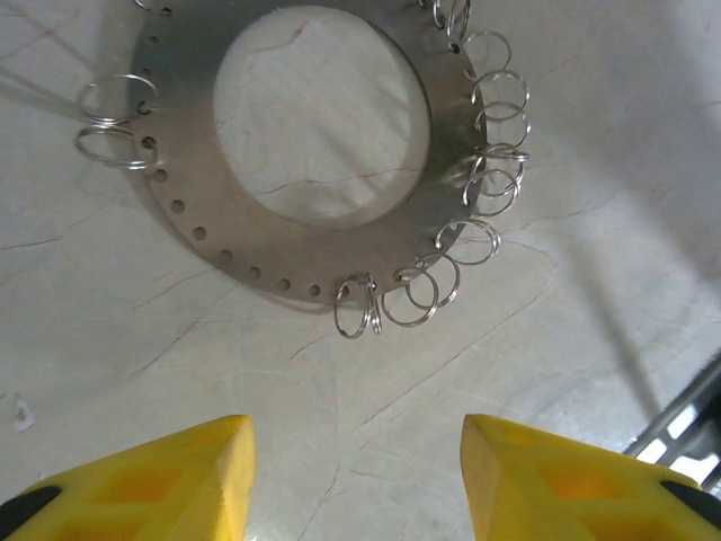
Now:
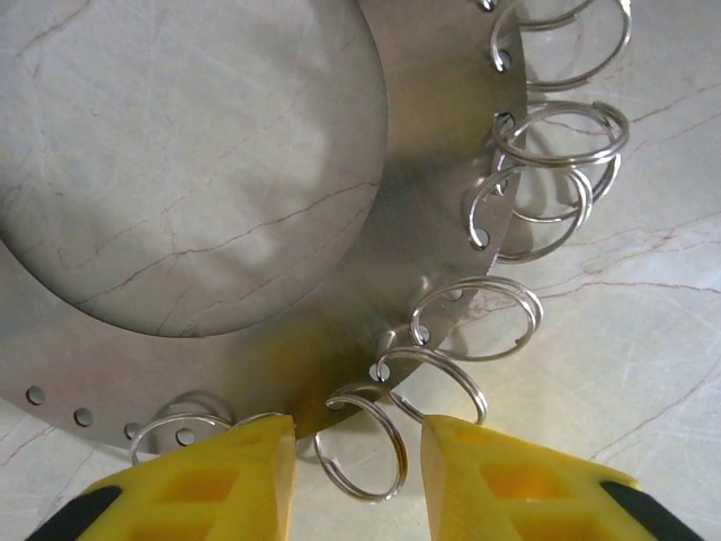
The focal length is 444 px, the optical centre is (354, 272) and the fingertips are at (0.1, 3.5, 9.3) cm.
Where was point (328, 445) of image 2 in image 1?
[390, 300]
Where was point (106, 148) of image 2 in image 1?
[280, 115]
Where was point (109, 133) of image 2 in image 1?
[283, 108]
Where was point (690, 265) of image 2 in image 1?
[535, 238]
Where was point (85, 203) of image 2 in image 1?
[261, 141]
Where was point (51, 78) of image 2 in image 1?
[259, 71]
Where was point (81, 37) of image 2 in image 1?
[280, 58]
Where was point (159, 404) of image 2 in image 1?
[301, 268]
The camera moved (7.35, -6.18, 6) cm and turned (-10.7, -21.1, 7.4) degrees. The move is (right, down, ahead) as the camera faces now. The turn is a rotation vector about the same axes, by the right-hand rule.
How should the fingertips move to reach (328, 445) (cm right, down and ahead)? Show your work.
Same point in image 1: (390, 300)
Lens distortion: small
Without the rotation = (390, 300) rotated by (10.7, 21.1, -7.4) degrees = (567, 198)
Disparity in y = 198 - 445 = -247 px
Pixels from centre = 198 - 272 = -74 px
Depth = (focal length × move down - pixels from centre × move ahead) / disparity = (444 × (-6.18) - (-74) × 6) / (-247) = (-2743.92 - (-444)) / (-247) = -2299.92 / (-247) = 9.3 cm
Right of the camera = (x - centre x) × depth / focal length = (328 - 354) × 9.3 / 444 = -0.5 cm
Down from the camera = (y - centre y) × depth / focal length = (445 - 272) × 9.3 / 444 = 3.6 cm
From the fingertips = (right, down, depth) - fingertips = (-0.5, 3.6, 9.3) - (0.1, 3.5, 9.3) = (-0.6, 0.1, 0.0) cm
Between the fingers? yes
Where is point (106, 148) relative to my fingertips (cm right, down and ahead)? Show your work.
Same point in image 1: (280, 115)
Lens distortion: small
Without the rotation = (280, 115) rotated by (10.7, 21.1, -7.4) degrees = (419, 15)
Disparity in x = 419 - 106 = 313 px
Pixels from centre = 419 - 354 = 65 px
Depth = (focal length × move right - pixels from centre × move ahead) / disparity = (444 × 7.35 - 65 × 6) / 313 = (3263.4 - 390) / 313 = 2873.4 / 313 = 9.2 cm
Right of the camera = (x - centre x) × depth / focal length = (106 - 354) × 9.2 / 444 = -5.1 cm
Down from the camera = (y - centre y) × depth / focal length = (148 - 272) × 9.2 / 444 = -2.6 cm
From the fingertips = (right, down, depth) - fingertips = (-5.1, -2.6, 9.2) - (0.1, 3.5, 9.3) = (-5.2, -6.1, -0.1) cm
Between the fingers? no
